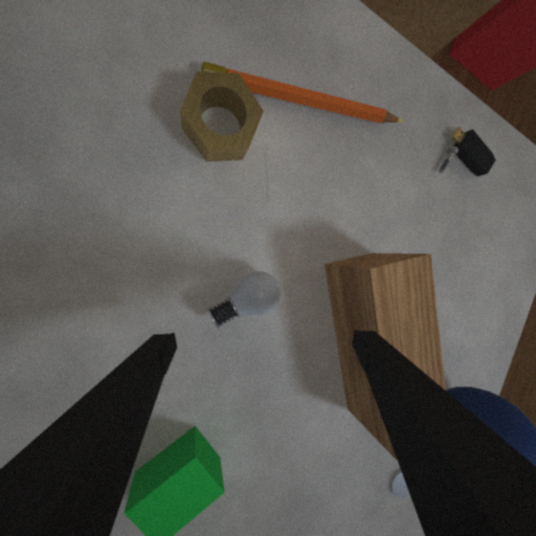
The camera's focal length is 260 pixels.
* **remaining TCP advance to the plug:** 9.6 centimeters
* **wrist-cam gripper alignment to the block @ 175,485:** Left by 4.0 centimeters; down by 6.6 centimeters
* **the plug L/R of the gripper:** Right
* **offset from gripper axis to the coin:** Right by 9.0 centimeters; down by 13.7 centimeters
